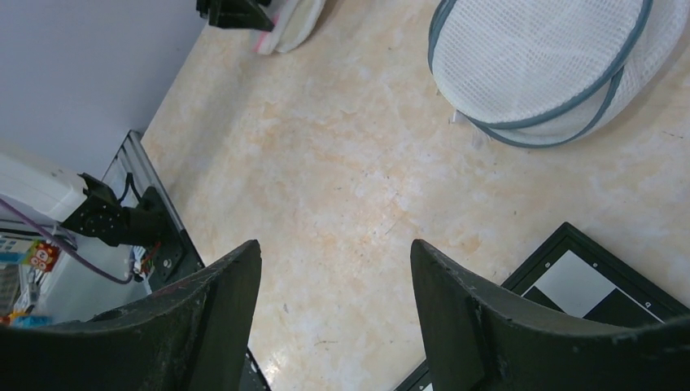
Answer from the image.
Question: Which is the far one, pixel x=115, y=76 or pixel x=323, y=167?
1) pixel x=323, y=167 2) pixel x=115, y=76
Answer: 2)

Question: From where the camera sits, does pixel x=280, y=26 lie nearer than pixel x=665, y=362?
1) Yes 2) No
Answer: 2)

Question: Estimate how far from the lens pixel x=8, y=142 is.
1) 35.4 inches 2) 3.9 inches 3) 16.9 inches 4) 8.1 inches
Answer: 3)

Question: Is pixel x=671, y=373 further back in the scene than pixel x=404, y=118?
1) No 2) Yes
Answer: 1)

